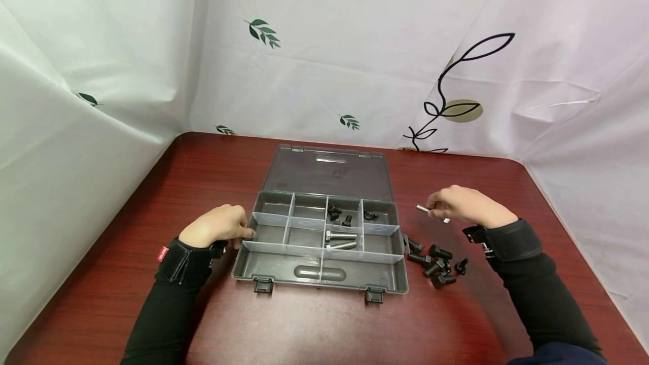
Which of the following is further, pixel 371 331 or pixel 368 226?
pixel 368 226

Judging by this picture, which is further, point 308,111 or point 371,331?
point 308,111

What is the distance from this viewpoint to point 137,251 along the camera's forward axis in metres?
0.445

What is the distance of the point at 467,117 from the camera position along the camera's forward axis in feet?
1.807

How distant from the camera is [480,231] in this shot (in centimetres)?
35.9

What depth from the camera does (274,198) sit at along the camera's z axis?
51.6cm

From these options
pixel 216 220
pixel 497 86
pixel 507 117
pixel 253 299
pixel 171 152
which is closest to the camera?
pixel 216 220

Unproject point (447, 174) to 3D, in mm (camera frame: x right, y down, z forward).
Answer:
(340, -27, 649)

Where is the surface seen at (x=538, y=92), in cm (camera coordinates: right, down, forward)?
(44.8, -21.1, 49.0)

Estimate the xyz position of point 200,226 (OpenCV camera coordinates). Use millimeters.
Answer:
(-184, 72, 350)

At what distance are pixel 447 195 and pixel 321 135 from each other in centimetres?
37.7

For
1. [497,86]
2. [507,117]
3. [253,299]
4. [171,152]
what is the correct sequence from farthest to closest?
[171,152], [507,117], [497,86], [253,299]

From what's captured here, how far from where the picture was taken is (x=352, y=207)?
543mm

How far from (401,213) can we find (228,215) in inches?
15.35

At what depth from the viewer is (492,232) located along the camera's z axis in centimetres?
33.4

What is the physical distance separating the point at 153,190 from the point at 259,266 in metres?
0.322

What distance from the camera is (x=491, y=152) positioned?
632 millimetres

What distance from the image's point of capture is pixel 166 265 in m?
0.320

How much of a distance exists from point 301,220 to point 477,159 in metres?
0.550

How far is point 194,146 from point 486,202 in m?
0.686

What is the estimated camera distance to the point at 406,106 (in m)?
0.545

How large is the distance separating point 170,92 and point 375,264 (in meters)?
0.551

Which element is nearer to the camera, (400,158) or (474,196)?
(474,196)
